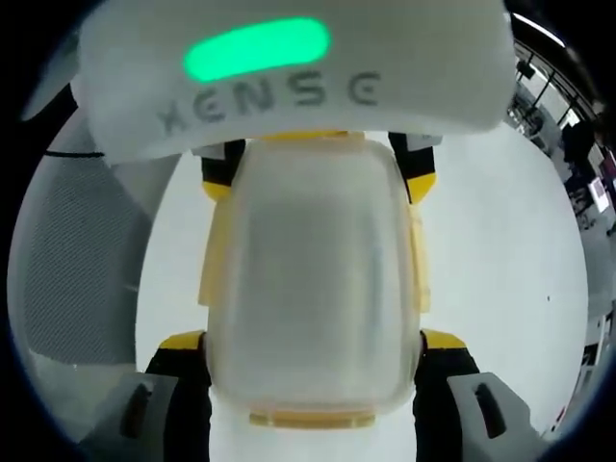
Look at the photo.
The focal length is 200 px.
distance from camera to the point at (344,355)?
The point at (344,355) sits about 3.2 inches away.
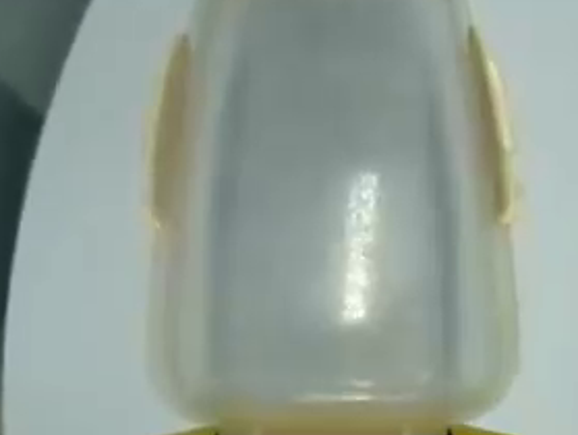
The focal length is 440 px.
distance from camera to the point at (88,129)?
The point at (88,129) sits about 9.4 inches away.
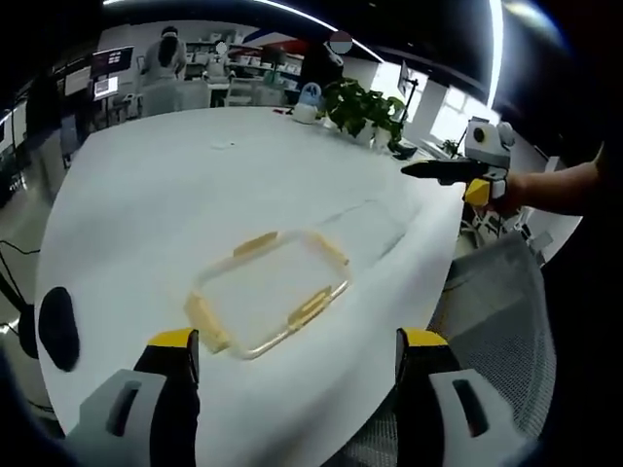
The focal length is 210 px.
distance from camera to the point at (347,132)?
The point at (347,132) sits about 34.9 inches away.
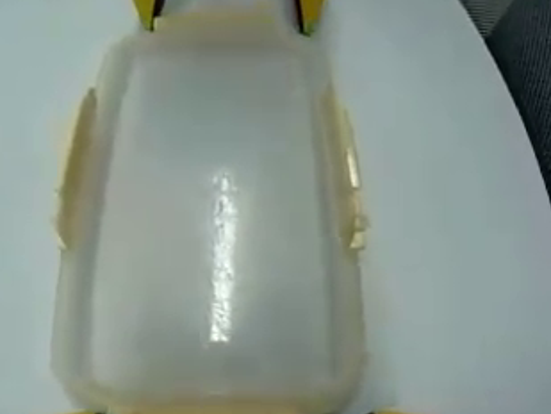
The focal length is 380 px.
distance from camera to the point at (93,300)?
The point at (93,300) sits about 4.9 inches away.
